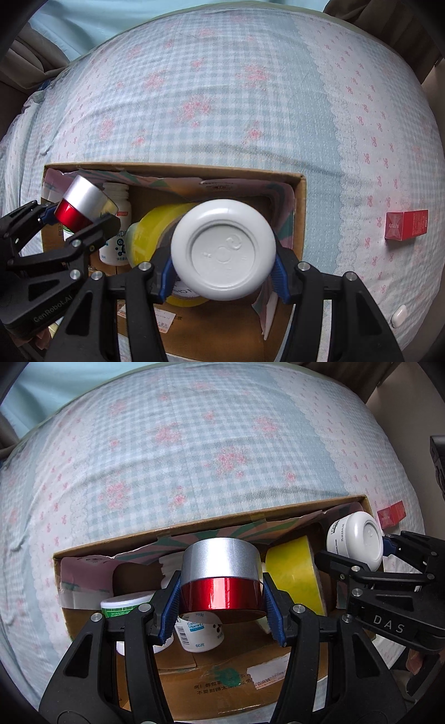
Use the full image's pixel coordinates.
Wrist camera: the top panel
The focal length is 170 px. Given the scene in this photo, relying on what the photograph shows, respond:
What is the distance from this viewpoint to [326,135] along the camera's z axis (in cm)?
18.9

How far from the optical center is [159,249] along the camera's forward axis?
8.8 centimetres

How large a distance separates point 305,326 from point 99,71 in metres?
0.55

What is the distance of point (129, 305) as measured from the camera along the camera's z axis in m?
0.05

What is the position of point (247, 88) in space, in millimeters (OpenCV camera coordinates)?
(35, -142, 208)

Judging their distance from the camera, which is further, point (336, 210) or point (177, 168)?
point (336, 210)

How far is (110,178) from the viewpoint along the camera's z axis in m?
0.16

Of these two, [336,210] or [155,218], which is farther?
[336,210]

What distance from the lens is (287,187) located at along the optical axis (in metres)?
0.11

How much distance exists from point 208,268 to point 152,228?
0.234 feet

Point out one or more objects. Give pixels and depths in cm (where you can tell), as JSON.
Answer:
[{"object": "white jar", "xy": [224, 252], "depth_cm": 7.7}, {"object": "small white case", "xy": [399, 320]}, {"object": "red carton", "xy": [406, 224]}, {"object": "floral bedspread", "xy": [222, 111], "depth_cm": 21.0}]

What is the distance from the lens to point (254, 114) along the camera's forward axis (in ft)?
0.67

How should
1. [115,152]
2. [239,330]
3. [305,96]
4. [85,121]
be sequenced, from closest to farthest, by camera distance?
[239,330], [305,96], [115,152], [85,121]

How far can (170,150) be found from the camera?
21.4 cm

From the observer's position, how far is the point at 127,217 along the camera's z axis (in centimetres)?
19.0

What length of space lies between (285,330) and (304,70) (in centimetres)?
33.0

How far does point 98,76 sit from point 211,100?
34.1cm

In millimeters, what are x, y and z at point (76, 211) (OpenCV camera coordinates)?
(-113, 16, 95)
